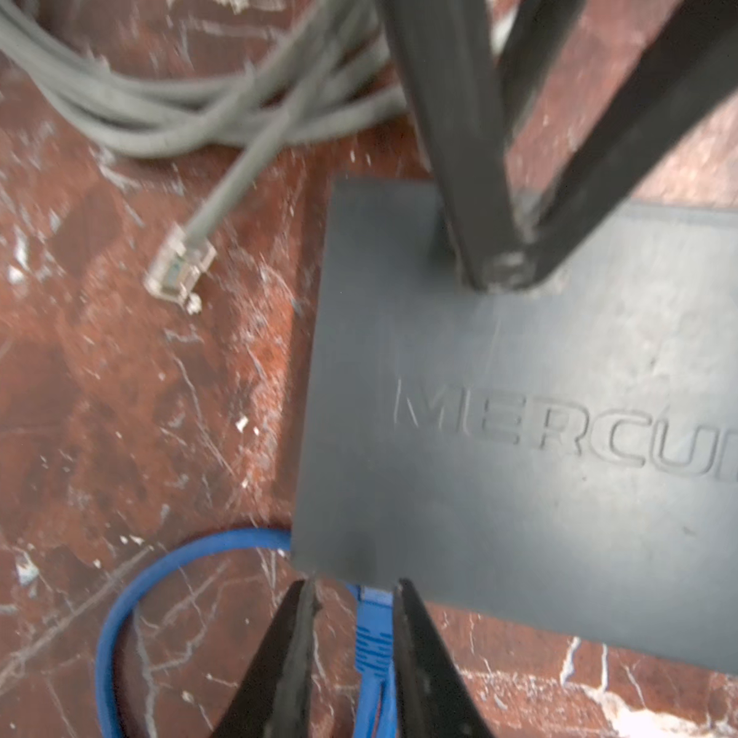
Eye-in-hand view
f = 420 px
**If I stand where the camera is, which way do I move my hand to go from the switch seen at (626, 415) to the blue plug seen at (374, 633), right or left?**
Left

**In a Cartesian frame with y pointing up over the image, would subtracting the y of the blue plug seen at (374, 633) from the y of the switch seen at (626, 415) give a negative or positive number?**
Positive

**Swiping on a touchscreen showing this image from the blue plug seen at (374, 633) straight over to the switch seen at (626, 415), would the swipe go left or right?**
Right

